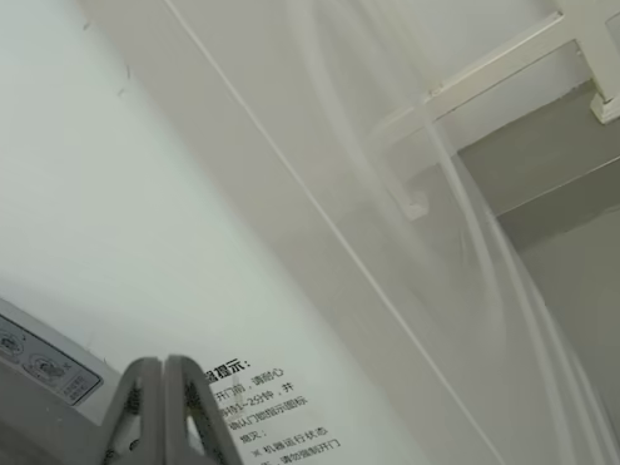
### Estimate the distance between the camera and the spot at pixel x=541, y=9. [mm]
Its depth is about 1061 millimeters.

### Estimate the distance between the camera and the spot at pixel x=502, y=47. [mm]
Its depth is about 1097 millimeters.

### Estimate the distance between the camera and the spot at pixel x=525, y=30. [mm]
Its depth is about 1082 millimeters.

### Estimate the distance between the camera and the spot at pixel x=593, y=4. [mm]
Its depth is about 1065 millimeters.

